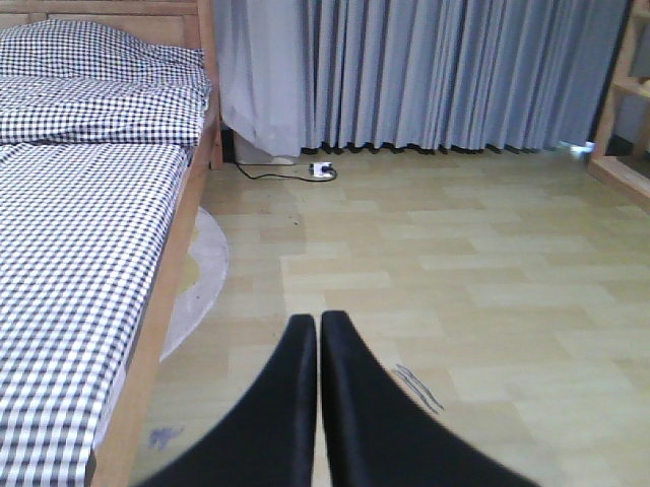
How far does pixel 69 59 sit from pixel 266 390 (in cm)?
234.3

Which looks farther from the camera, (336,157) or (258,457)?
(336,157)

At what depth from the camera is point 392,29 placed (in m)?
2.651

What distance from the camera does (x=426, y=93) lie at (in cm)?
284.3

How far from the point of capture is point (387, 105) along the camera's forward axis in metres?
2.851

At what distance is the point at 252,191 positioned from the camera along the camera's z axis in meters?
2.259

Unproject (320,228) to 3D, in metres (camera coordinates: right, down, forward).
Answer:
(0.029, 0.025, 1.967)

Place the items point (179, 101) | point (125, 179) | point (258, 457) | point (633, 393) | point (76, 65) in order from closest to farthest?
point (258, 457) < point (125, 179) < point (633, 393) < point (179, 101) < point (76, 65)

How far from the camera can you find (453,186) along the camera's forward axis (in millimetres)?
2367

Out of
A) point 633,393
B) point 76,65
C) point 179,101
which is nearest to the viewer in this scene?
point 633,393

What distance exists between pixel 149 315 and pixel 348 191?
1410 millimetres

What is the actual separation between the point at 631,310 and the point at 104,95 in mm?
1907

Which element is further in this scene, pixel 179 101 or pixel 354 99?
pixel 354 99

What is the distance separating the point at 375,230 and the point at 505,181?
0.869 m

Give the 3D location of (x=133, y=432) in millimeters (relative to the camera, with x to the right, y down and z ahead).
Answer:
(-315, 370, 893)

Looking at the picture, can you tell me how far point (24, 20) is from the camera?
2.245 metres

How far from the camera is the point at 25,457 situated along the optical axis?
0.632 metres

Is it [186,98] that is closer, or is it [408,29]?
[186,98]

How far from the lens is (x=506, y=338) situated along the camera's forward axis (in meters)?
1.423

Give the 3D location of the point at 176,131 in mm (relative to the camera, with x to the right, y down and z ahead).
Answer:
(-414, -277, 1530)

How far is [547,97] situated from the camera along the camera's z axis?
2.893 meters

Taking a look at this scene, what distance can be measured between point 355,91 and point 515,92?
91.7 cm

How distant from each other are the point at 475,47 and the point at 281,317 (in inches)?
79.89
